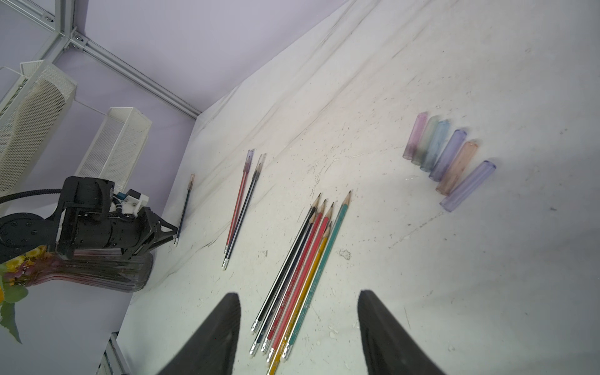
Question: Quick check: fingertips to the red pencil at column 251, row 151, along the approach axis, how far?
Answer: approximately 350 millimeters

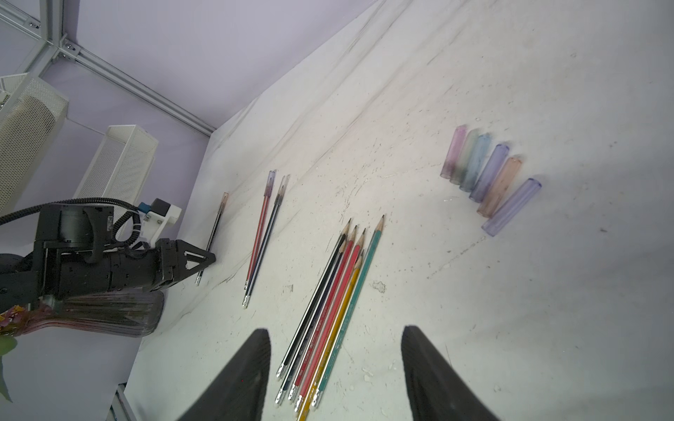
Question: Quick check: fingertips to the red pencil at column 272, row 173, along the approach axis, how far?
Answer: approximately 347 millimeters

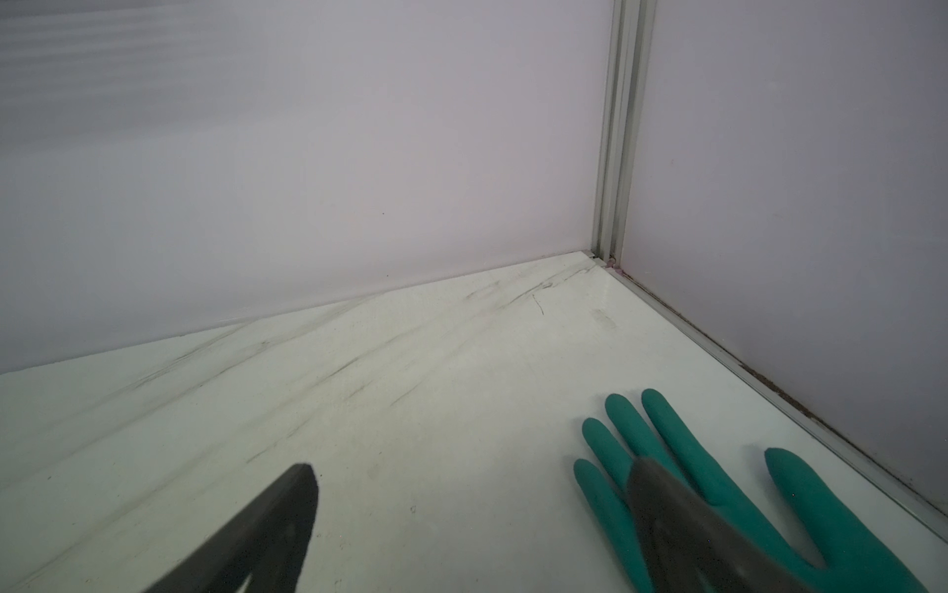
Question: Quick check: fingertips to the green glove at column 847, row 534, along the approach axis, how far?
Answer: approximately 30 millimeters

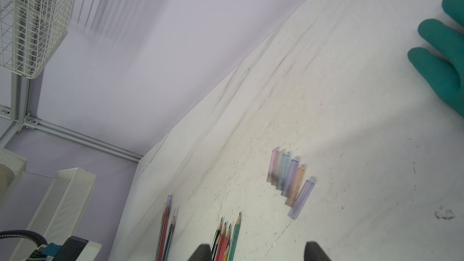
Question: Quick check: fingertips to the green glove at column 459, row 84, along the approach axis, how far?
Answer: approximately 95 millimeters

